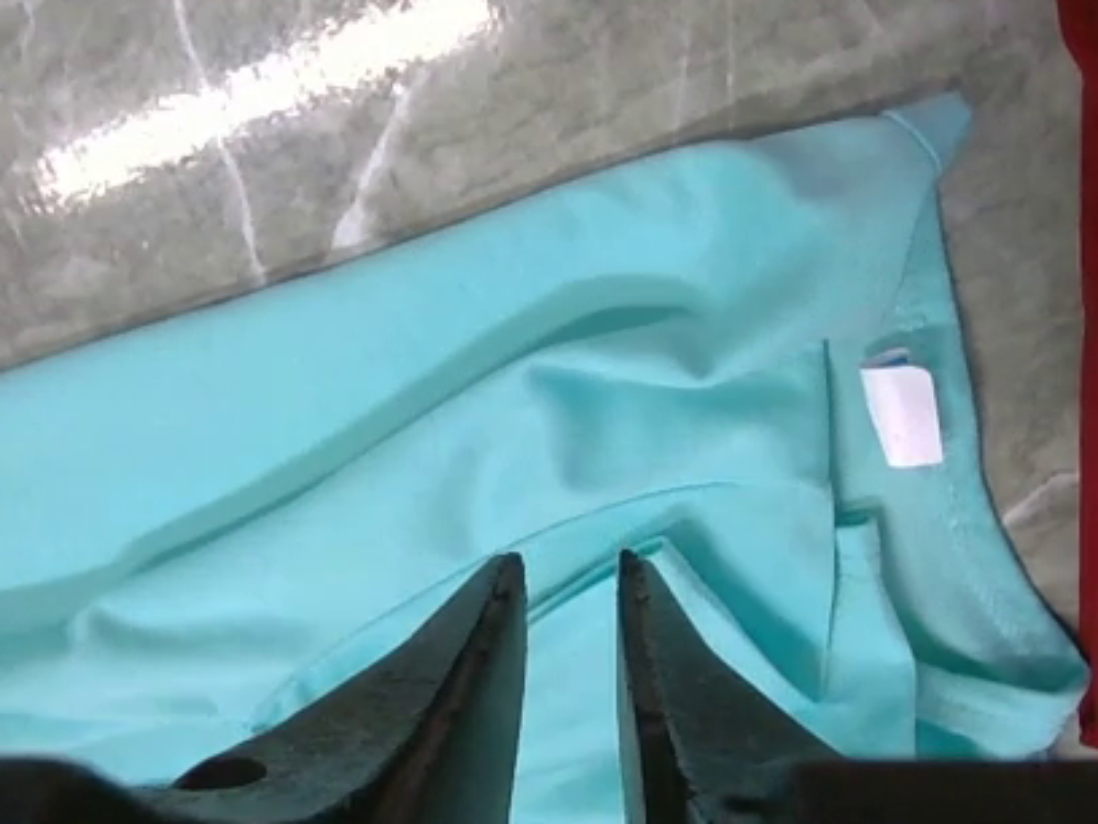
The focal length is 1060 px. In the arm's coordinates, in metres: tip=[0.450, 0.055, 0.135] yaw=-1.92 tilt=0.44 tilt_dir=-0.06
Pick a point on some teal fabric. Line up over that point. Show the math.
Teal fabric: at (114, 550)
Where the gripper would land: (649, 329)
Offset right in the picture ~ -0.159 m
Offset up in the picture ~ -0.080 m
Picture right, in the arm's axes = (cos(yaw), sin(yaw)) = (cos(-1.92), sin(-1.92)) = (-0.342, -0.940)
Picture up, in the arm's axes = (-sin(yaw), cos(yaw)) = (0.940, -0.342)
Move = offset right * picture right + offset up * picture up = -0.159 * (-0.342, -0.940) + (-0.080) * (0.940, -0.342) = (-0.021, 0.177) m
Target = tip + move = (0.450, 0.055) + (-0.021, 0.177) = (0.429, 0.232) m
Length of the move = sqrt((-0.021)**2 + 0.177**2) = 0.178 m
Lined up already (within 0.02 m)? 0.178 >= 0.02, so no
